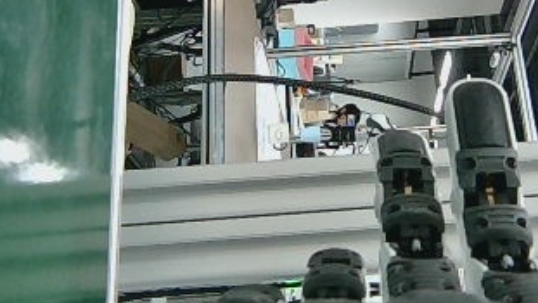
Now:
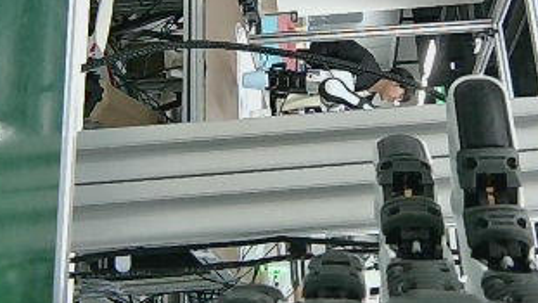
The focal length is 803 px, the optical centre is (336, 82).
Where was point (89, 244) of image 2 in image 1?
[120, 286]
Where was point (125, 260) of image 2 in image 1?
[161, 301]
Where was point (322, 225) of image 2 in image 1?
hidden
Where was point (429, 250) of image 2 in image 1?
on the gripper
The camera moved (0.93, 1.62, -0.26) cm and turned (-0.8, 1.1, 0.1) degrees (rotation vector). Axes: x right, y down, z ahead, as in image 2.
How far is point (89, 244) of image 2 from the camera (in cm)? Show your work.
Match in image 1: (120, 286)
Lens distortion: small
Without the rotation = (120, 286) rotated by (0.8, -1.1, -0.1) degrees = (105, 276)
Parallax in y = 276 - 244 = 32 px
Pixels from centre = 276 - 82 = 194 px
Depth = (focal length · move down - pixels from centre · move ahead) / parallax = (803 · 1.62 - 194 · (-0.26)) / 32 = (1300.86 - (-50.44)) / 32 = 1351.3 / 32 = 42.2 cm
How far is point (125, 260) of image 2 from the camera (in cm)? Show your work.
Match in image 1: (161, 301)
Lens distortion: small
Without the rotation = (161, 301) rotated by (0.8, -1.1, -0.1) degrees = (146, 290)
Parallax in y = 290 - 260 = 30 px
Pixels from centre = 290 - 82 = 208 px
Depth = (focal length · move down - pixels from centre · move ahead) / parallax = (803 · 1.62 - 208 · (-0.26)) / 30 = (1300.86 - (-54.08)) / 30 = 1354.94 / 30 = 45.2 cm
